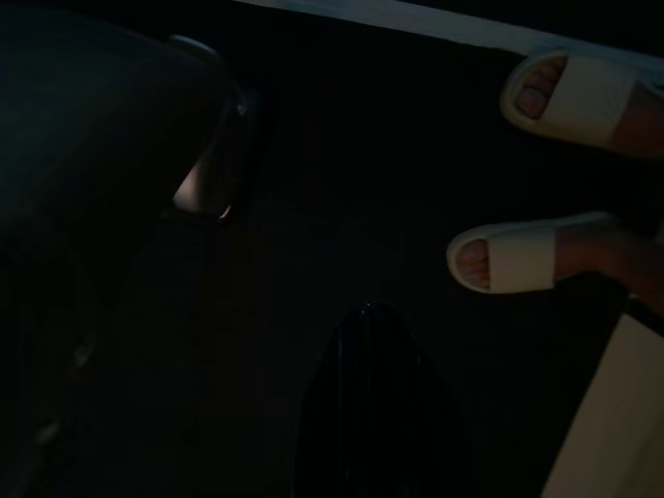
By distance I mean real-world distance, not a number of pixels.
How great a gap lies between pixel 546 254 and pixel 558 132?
157 mm

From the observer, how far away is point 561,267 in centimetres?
53.6

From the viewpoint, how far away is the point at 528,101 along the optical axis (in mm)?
525

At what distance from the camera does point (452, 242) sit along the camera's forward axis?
0.563 meters

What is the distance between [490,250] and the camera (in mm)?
552

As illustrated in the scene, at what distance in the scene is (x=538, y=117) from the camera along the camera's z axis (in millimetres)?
530

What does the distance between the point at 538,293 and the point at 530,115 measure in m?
0.250

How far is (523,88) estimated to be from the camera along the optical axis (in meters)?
0.523

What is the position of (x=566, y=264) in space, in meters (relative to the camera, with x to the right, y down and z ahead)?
(0.297, 0.025, 0.532)

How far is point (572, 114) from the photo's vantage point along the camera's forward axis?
518 mm

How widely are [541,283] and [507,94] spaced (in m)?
0.247

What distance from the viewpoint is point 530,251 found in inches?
21.26

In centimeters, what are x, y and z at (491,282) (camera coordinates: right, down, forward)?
(21.2, 5.2, 56.1)

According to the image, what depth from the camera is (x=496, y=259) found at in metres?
0.552

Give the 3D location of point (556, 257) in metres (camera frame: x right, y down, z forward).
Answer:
(0.285, 0.018, 0.535)
